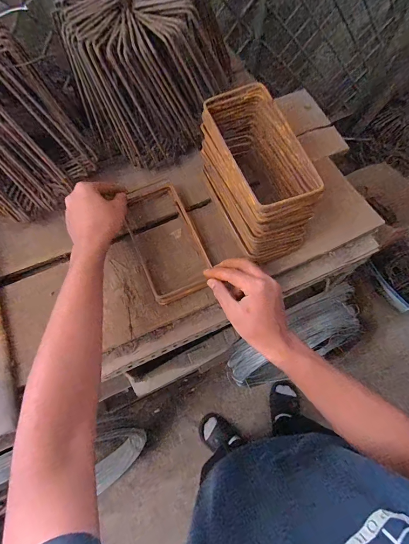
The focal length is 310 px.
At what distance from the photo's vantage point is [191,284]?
0.47m

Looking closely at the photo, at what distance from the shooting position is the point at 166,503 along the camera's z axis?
3.945ft

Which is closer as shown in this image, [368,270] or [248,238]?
[248,238]

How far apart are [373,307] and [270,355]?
3.997 ft

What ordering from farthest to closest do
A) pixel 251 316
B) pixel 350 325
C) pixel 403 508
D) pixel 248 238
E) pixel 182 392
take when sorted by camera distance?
1. pixel 182 392
2. pixel 350 325
3. pixel 248 238
4. pixel 251 316
5. pixel 403 508

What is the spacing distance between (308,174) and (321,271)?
0.584ft

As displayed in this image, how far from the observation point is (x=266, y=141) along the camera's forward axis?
0.49m

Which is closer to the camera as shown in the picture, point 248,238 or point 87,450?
point 87,450

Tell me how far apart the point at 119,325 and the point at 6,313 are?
0.17 meters

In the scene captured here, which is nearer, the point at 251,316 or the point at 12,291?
the point at 251,316

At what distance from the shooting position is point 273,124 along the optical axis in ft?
1.48

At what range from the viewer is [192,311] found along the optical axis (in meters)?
0.48

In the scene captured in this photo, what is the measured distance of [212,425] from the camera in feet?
4.30

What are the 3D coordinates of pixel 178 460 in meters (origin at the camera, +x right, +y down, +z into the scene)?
(-0.106, 0.781, 1.271)

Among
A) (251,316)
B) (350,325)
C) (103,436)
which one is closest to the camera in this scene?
(251,316)

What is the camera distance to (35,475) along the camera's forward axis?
238 millimetres

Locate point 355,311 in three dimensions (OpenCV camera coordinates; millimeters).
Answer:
(377, 98, 768)

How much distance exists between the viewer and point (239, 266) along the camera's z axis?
43.6cm

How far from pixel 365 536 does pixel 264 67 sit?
1167 millimetres

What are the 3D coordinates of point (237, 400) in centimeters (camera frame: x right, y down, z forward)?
(14.4, 56.9, 135.8)

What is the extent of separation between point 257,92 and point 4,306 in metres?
0.50

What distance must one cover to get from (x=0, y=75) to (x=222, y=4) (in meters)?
0.67

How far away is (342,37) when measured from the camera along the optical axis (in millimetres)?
1092
